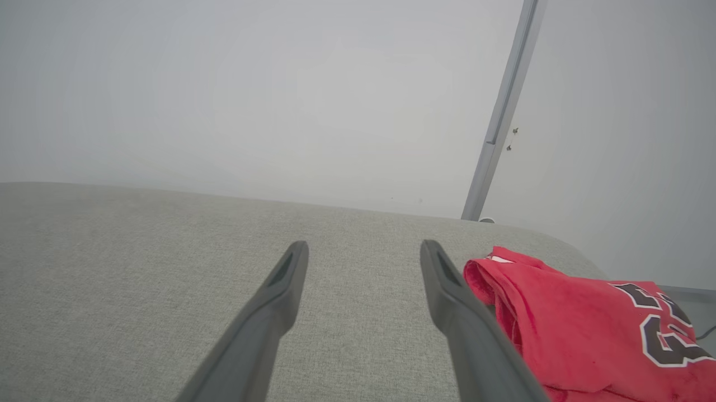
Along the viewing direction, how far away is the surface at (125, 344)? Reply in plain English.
I'd estimate 20.7 centimetres.
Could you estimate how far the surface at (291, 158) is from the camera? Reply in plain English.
I'd estimate 58.0 centimetres.
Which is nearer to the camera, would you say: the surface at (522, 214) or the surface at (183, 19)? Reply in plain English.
Pretty sure it's the surface at (183, 19).
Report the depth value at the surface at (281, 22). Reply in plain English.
It's 47.4 centimetres away.
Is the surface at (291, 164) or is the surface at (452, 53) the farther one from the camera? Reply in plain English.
That's the surface at (291, 164).
